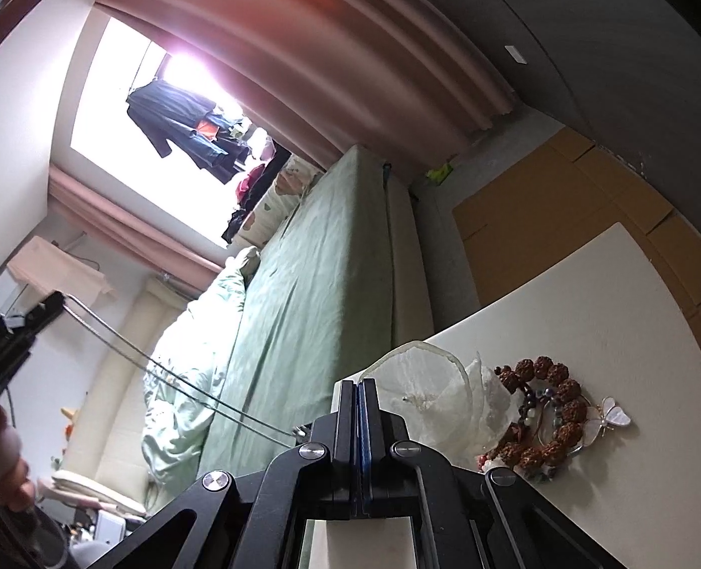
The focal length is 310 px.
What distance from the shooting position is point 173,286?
234.9 cm

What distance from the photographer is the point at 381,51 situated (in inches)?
43.34

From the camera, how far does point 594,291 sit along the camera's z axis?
0.207 m

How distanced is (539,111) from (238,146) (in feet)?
6.564

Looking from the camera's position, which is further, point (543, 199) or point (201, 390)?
point (201, 390)

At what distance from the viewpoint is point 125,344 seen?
1900 mm

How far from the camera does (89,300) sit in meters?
1.718

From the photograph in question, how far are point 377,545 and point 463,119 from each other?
161.6 cm

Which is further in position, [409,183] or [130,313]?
[130,313]

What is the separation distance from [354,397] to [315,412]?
383 mm

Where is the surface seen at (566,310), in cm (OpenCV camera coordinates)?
(19.0, 1.9, 22.4)

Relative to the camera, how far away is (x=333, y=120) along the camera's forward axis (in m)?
1.401

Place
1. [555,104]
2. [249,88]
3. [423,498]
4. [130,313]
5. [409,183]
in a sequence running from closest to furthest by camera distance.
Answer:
[423,498] < [555,104] < [249,88] < [409,183] < [130,313]

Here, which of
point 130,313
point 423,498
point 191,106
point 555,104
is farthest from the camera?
point 130,313

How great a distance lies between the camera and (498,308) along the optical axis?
293 mm

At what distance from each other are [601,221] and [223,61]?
1706 mm

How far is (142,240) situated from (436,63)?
86.54 inches

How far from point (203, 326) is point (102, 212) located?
1.446m

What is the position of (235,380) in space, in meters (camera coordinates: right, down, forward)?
(-0.386, 0.314, 0.948)

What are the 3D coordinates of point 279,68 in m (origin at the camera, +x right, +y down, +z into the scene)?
(-0.343, -1.063, 1.210)

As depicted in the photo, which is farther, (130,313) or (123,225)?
(130,313)

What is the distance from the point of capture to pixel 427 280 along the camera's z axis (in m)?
1.172

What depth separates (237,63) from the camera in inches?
45.96
